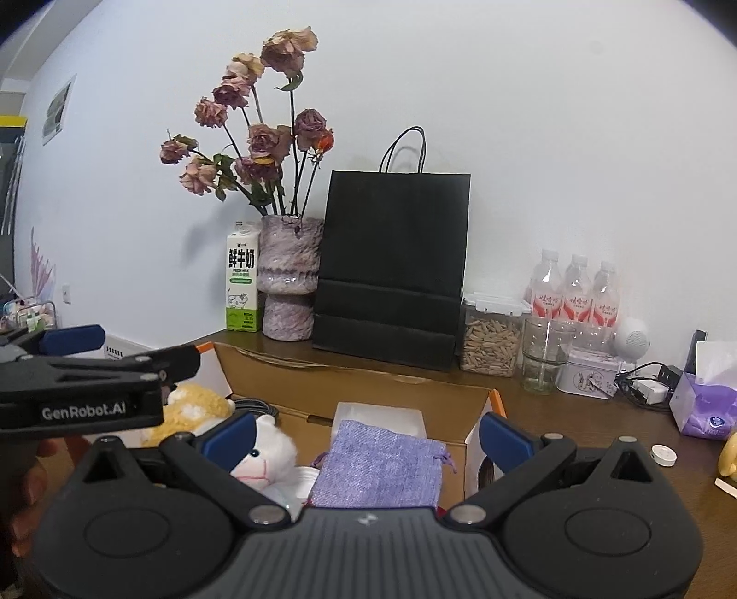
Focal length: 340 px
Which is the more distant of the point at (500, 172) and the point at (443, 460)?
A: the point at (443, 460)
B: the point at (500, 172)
B: the point at (500, 172)
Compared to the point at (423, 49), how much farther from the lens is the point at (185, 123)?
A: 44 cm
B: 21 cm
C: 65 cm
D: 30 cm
B: 21 cm
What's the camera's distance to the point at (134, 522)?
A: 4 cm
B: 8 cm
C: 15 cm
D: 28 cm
A: 4 cm
